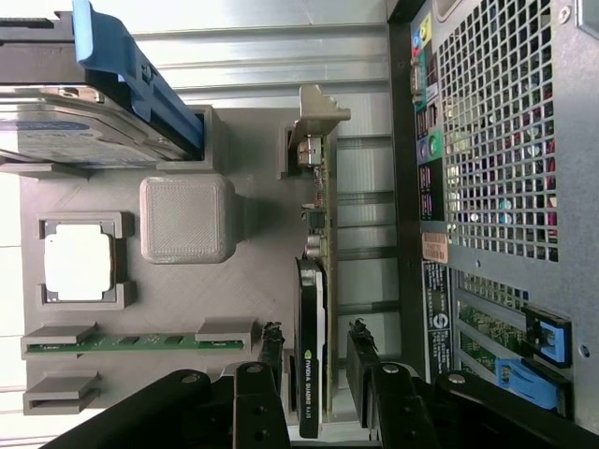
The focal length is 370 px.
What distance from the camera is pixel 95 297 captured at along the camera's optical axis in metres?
0.24

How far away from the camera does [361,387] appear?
11.3cm

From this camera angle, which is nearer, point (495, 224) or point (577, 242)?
point (577, 242)

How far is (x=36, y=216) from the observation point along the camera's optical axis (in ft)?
0.79

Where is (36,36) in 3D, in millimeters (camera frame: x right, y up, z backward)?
(-75, 55, -104)

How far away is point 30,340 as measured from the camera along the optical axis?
23.1 cm

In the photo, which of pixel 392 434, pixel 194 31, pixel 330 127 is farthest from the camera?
pixel 194 31

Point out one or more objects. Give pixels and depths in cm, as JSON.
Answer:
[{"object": "tray", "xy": [253, 281], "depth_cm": 25.9}, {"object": "gpu", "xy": [310, 374], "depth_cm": 18.6}]

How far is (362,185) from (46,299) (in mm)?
229

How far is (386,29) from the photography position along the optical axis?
0.25 metres

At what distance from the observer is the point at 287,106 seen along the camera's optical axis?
261 mm

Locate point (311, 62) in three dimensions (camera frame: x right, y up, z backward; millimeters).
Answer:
(9, 118, -260)

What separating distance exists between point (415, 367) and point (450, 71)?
0.19 metres

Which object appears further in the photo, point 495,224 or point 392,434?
point 495,224

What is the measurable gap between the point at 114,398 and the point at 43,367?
0.05 m

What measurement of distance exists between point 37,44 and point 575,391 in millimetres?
195

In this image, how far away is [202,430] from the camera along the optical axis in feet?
0.31

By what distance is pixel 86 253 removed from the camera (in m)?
0.24
